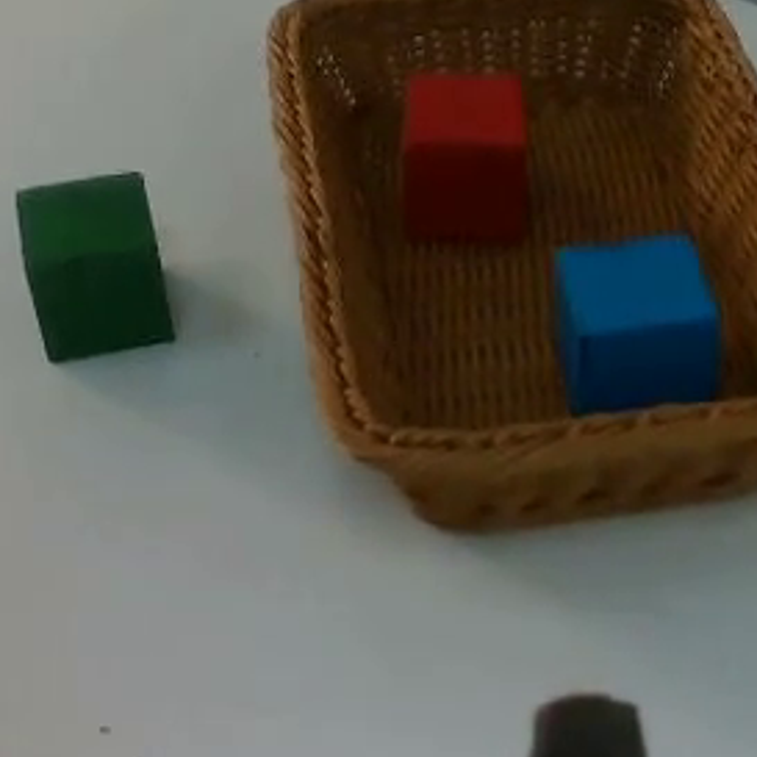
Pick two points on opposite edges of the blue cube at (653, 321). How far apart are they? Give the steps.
True size ~ 5.5 cm
Endpoints: (559, 332), (716, 314)
Size in the image = sqrt((716 - 559)**2 + (332 - 314)**2) = 158 px
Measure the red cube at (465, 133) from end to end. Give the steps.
True size ~ 6.6 cm
Endpoints: (465, 76), (465, 239)
Size in the image = 239 - 76 = 163 px
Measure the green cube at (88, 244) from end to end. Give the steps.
True size ~ 6.6 cm
Endpoints: (77, 182), (109, 351)
Size in the image = sqrt((109 - 77)**2 + (351 - 182)**2) = 172 px
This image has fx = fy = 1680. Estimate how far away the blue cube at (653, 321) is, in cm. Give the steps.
Depth = focal length * true size / size in the image = 1680 * 5.5 / 158 = 58.5 cm
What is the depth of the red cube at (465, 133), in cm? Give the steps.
Depth = focal length * true size / size in the image = 1680 * 6.6 / 163 = 68.0 cm
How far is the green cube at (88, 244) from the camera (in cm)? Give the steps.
Depth = focal length * true size / size in the image = 1680 * 6.6 / 172 = 64.5 cm
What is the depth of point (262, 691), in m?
0.537
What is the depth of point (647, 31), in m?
0.750
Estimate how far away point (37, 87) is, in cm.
79.5
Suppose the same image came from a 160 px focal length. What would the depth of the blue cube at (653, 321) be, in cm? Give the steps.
Depth = focal length * true size / size in the image = 160 * 5.5 / 158 = 5.6 cm
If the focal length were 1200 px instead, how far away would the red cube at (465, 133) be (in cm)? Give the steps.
Depth = focal length * true size / size in the image = 1200 * 6.6 / 163 = 48.6 cm
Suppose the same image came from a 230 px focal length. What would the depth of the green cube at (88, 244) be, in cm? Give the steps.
Depth = focal length * true size / size in the image = 230 * 6.6 / 172 = 8.8 cm
